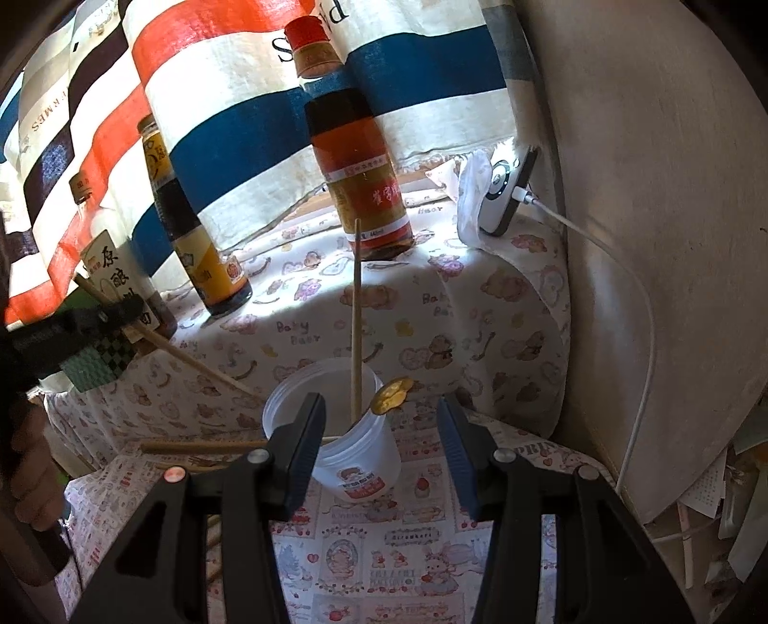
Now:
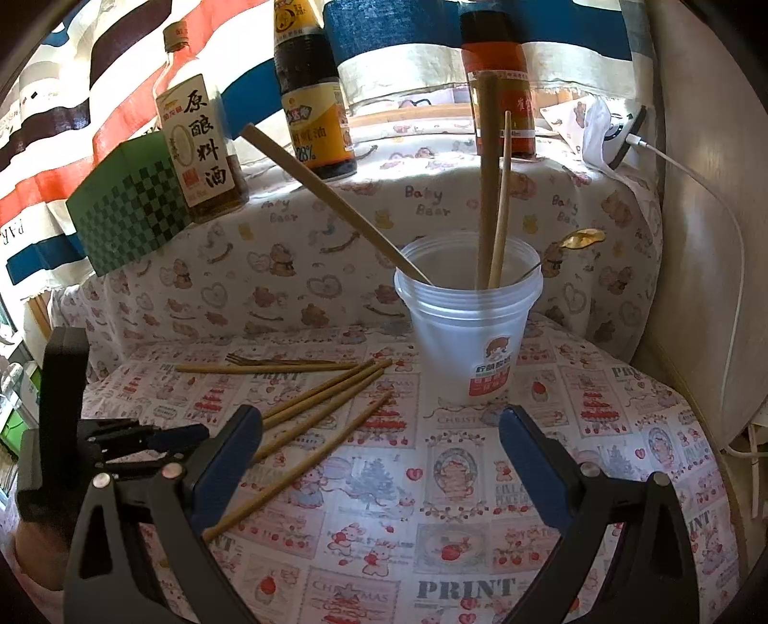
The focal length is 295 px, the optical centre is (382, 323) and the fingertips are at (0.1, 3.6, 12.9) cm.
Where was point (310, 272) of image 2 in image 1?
[231, 393]
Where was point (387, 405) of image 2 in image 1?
[297, 502]
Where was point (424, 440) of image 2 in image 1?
[321, 532]
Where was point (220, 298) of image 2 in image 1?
[174, 412]
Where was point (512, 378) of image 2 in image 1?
[398, 475]
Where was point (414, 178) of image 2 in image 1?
[282, 313]
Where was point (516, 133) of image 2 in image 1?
[378, 231]
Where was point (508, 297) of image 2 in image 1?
[343, 444]
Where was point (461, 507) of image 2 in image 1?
[343, 585]
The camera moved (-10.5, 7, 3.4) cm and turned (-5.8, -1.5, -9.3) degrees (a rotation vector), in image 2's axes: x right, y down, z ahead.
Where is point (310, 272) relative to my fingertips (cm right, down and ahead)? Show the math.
In image 1: (231, 393)
Lens distortion: too large to triangulate
Depth by eye ≈ 27.6 cm
Right of the camera ≈ -6.9 cm
Down from the camera ≈ -5.0 cm
Offset = (right, down, depth) - fingertips = (-6.9, -5.0, 27.6) - (0.1, 3.6, 12.9) = (-7.0, -8.6, 14.7) cm
If I closed now, would that point be between the fingertips? no
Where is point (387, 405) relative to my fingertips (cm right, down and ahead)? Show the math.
In image 1: (297, 502)
Lens distortion: too large to triangulate
Depth by eye ≈ 22.5 cm
Right of the camera = (x - centre x) · depth / focal length = (387 - 382) · 22.5 / 295 = 0.4 cm
Down from the camera = (y - centre y) · depth / focal length = (405 - 323) · 22.5 / 295 = 6.3 cm
Offset = (right, down, depth) - fingertips = (0.4, 6.3, 22.5) - (0.1, 3.6, 12.9) = (0.3, 2.7, 9.6) cm
If I closed now, would that point be between the fingertips? no
